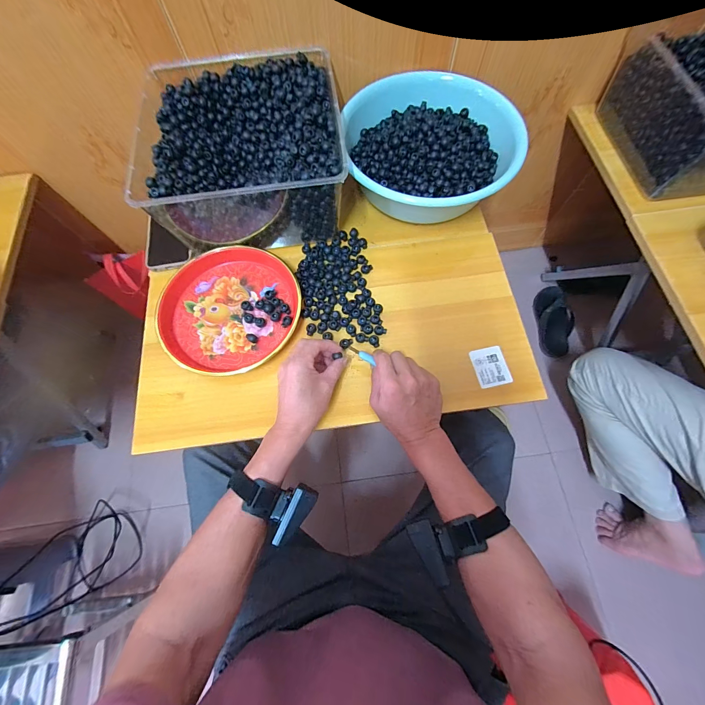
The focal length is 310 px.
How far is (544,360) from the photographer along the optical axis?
0.927 m

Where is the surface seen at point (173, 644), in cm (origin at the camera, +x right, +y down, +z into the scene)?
(-15.4, 25.1, 27.0)

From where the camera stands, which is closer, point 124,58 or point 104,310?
point 124,58

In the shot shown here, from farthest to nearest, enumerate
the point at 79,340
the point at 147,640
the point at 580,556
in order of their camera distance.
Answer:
1. the point at 79,340
2. the point at 580,556
3. the point at 147,640

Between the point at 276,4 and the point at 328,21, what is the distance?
0.243 feet

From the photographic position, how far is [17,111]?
512 mm

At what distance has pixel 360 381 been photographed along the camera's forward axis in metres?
0.469

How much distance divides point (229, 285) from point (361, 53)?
1.391 feet

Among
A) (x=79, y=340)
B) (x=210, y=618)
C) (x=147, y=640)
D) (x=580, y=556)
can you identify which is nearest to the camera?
(x=147, y=640)

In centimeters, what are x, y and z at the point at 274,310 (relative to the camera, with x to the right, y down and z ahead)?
(-12.2, -6.6, 49.4)

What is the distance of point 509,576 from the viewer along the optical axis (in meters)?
0.305

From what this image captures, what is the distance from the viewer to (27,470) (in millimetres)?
804

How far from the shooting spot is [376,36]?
0.483m

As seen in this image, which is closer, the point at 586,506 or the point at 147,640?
the point at 147,640

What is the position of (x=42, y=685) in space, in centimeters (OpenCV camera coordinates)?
(-47.2, 50.7, 47.9)

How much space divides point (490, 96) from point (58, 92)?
670 mm

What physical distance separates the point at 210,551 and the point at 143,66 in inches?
26.45

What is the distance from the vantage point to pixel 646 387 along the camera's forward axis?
614 millimetres

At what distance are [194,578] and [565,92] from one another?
3.012 ft

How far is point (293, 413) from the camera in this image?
1.270 ft

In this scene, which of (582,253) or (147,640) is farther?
(582,253)

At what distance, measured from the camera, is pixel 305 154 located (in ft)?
1.418

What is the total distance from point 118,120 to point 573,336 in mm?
1167
